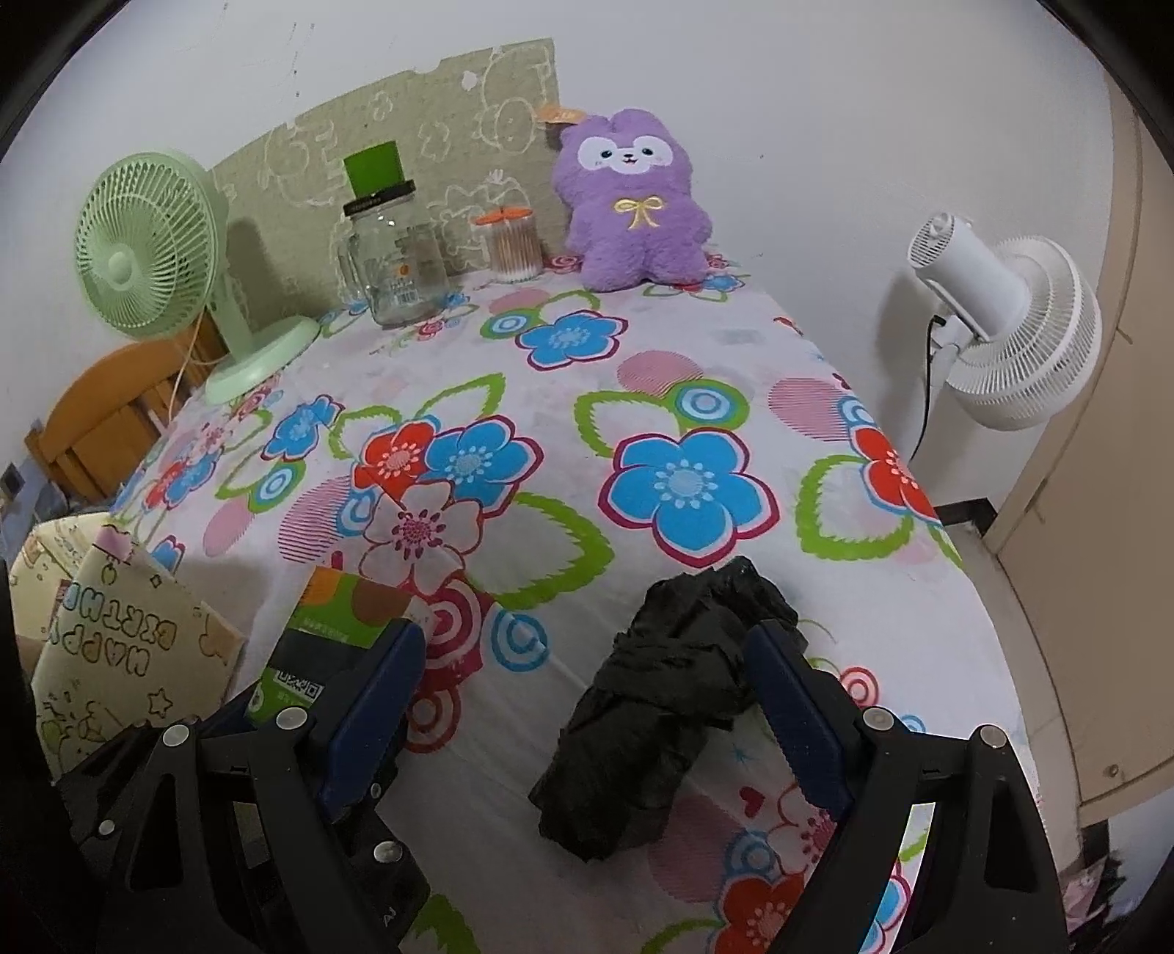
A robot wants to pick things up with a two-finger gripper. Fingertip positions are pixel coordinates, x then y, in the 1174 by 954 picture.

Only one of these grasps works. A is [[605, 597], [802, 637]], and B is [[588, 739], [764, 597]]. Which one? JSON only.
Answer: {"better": "A", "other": "finger_hits_object"}

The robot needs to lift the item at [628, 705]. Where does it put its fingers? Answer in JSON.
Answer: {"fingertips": [[573, 666], [751, 748]]}

